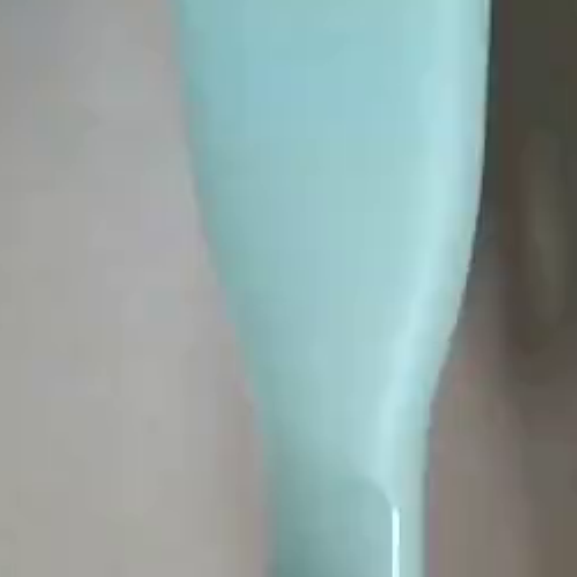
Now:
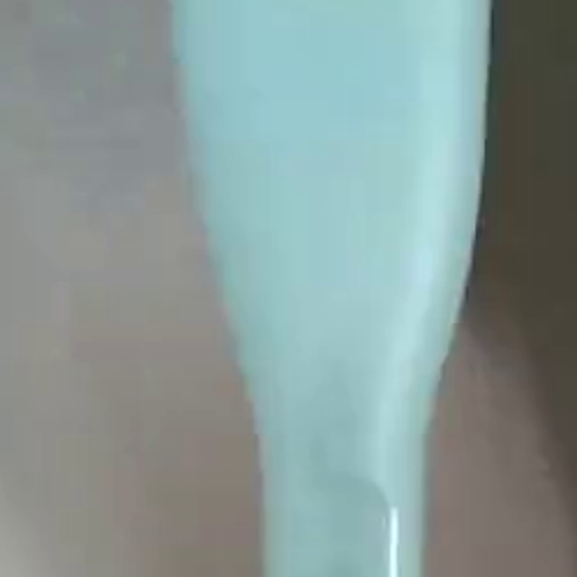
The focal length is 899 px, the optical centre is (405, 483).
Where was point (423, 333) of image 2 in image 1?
moved
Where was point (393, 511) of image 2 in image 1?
moved
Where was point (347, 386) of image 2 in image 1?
moved
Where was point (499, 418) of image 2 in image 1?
out of view
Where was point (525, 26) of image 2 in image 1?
out of view
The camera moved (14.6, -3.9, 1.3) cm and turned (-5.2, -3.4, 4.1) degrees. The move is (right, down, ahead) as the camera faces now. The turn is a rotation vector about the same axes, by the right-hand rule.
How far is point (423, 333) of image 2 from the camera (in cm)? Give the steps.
Match in image 1: it moved, so can't triangulate
Estimated depth ≈ 11.6 cm
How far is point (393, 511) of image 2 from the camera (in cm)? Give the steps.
Match in image 1: it moved, so can't triangulate
Estimated depth ≈ 12.2 cm
